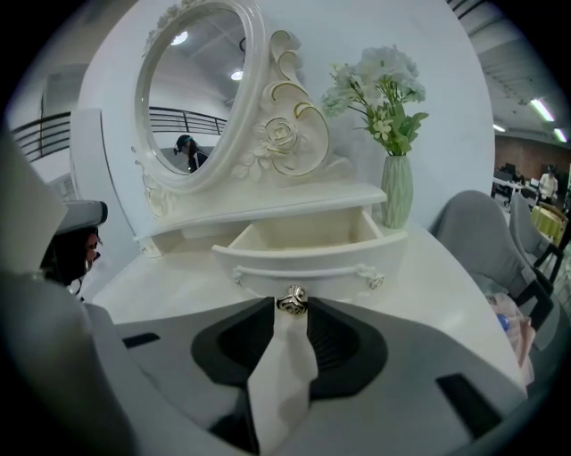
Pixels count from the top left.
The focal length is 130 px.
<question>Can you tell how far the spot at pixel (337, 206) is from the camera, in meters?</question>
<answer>0.137 meters</answer>
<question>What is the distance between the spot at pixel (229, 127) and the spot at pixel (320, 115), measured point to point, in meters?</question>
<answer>0.173 meters</answer>
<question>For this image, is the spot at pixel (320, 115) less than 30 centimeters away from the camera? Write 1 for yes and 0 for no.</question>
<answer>1</answer>
